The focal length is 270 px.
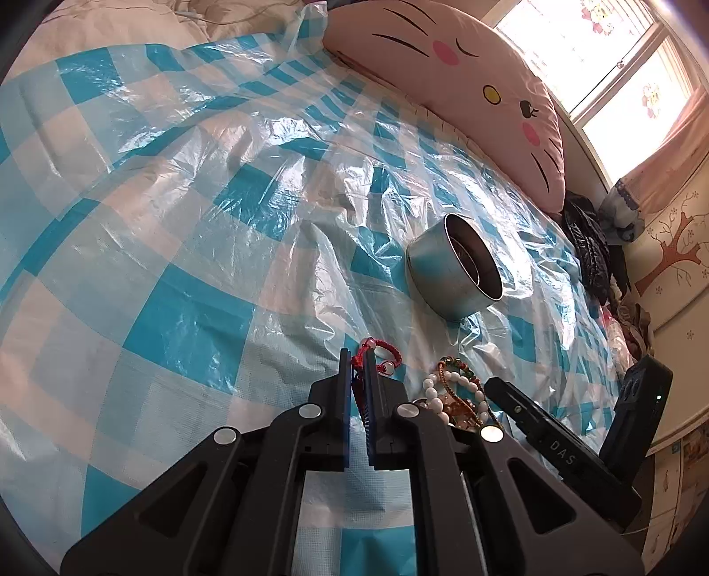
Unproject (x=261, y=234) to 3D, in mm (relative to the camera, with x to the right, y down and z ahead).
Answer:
(-62, -37, 176)

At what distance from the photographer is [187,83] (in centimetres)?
17.6

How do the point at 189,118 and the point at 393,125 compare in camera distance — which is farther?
the point at 393,125

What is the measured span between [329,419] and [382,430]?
16 mm

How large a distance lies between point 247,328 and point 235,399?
0.039 m

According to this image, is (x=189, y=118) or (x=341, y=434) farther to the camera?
(x=189, y=118)

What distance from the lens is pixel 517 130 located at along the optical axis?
26.19 inches

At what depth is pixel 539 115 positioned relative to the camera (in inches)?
25.44

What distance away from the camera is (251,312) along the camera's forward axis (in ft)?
0.464

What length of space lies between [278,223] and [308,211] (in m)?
0.032

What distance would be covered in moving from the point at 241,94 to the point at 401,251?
0.259 metres

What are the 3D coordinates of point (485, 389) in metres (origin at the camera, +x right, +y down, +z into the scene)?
(0.109, 0.082, 0.193)

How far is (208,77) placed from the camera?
207 mm

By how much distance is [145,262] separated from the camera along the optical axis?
4.40 inches

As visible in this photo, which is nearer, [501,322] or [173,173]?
[173,173]

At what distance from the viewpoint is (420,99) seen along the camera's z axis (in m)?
0.683

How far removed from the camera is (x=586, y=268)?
2.440 ft
